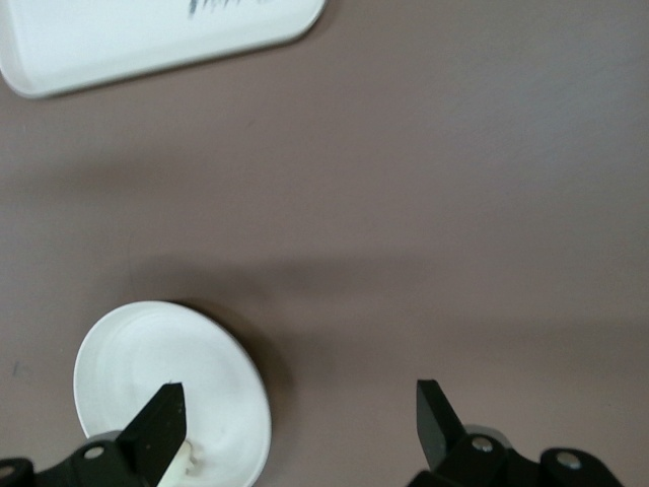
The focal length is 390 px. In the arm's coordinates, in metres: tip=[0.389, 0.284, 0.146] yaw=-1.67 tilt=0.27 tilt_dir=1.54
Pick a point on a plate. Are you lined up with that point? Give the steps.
Plate: pixel (161, 374)
Where the gripper would land: (362, 296)
Offset right in the image ≈ -0.186 m
Offset up in the image ≈ -0.085 m
Image right, in the arm's axes = (cos(yaw), sin(yaw)) = (cos(-1.67), sin(-1.67)) = (-0.099, -0.995)
Image up, in the arm's axes = (-sin(yaw), cos(yaw)) = (0.995, -0.099)
Move = offset right × image right + offset up × image up = -0.186 × (-0.099, -0.995) + (-0.085) × (0.995, -0.099) = (-0.066, 0.193) m
Goal = tip + move = (0.389, 0.284) + (-0.066, 0.193) = (0.323, 0.477) m
Length of the move = √((-0.066)² + 0.193²) = 0.204 m
Lined up (within 0.02 m)? 0.204 ≥ 0.02, so no
